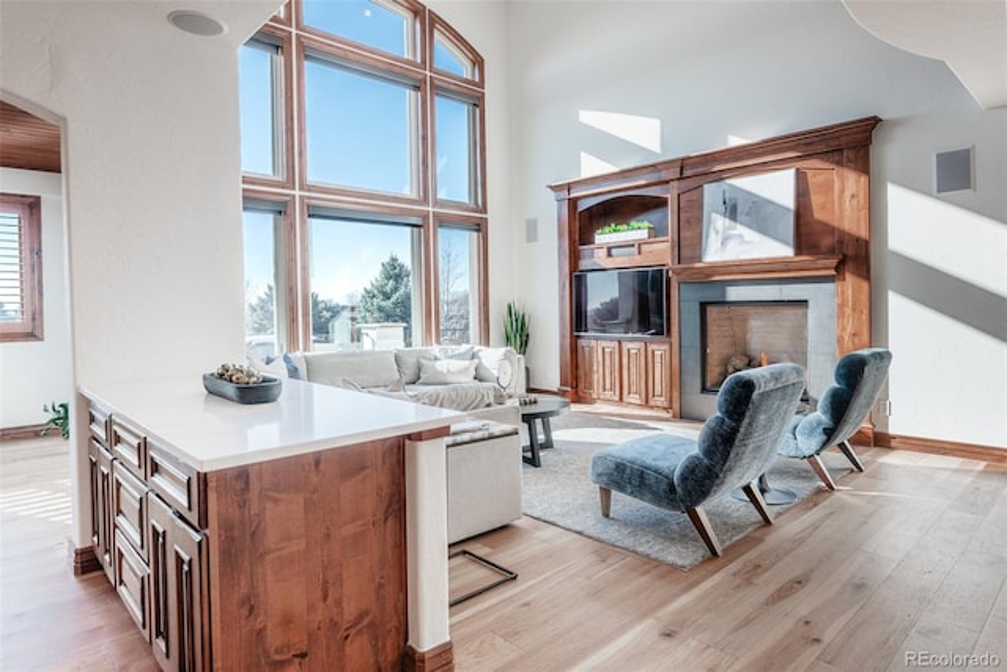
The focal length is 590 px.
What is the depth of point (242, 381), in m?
2.195
